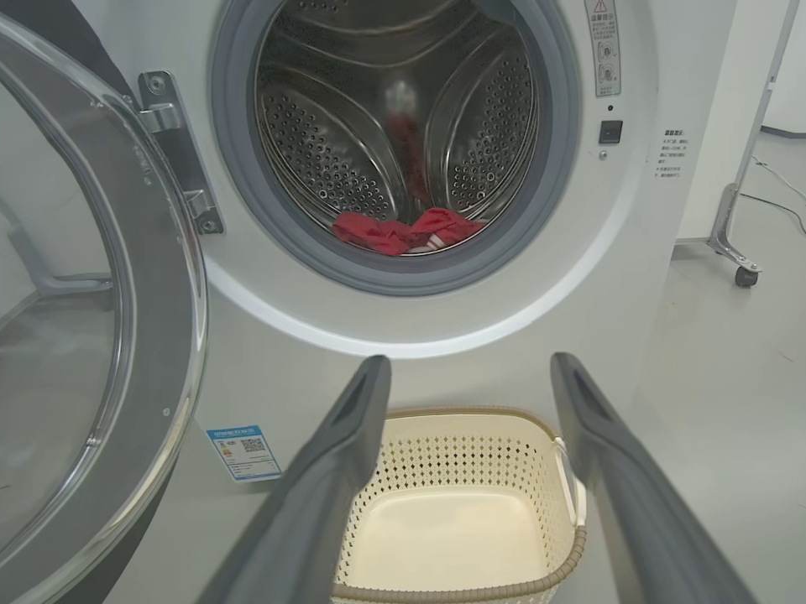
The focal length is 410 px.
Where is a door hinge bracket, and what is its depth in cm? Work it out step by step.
Location: (162, 116)
Edges: (147, 72), (203, 234)
Apparent size = √((203 - 147)² + (234 - 72)²) = 171 px
Actual size ≈ 13.1 cm
Distance from the camera = focal length × actual size / apparent size = 410 × 13.1 / 171 = 31.4 cm
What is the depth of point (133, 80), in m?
0.292
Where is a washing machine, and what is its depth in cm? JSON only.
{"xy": [356, 179], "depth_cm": 69.9}
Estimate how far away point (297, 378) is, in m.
0.447
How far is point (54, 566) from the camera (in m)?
0.158
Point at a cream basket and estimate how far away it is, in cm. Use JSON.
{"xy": [464, 533], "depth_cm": 49.1}
